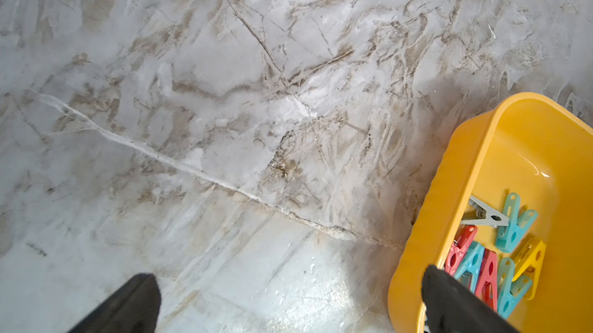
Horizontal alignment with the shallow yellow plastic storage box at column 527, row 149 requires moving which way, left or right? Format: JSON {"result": "right"}
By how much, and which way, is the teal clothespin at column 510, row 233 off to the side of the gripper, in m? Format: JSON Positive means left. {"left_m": -0.220}
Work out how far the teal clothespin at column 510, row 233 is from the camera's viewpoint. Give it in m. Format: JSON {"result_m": 0.278}
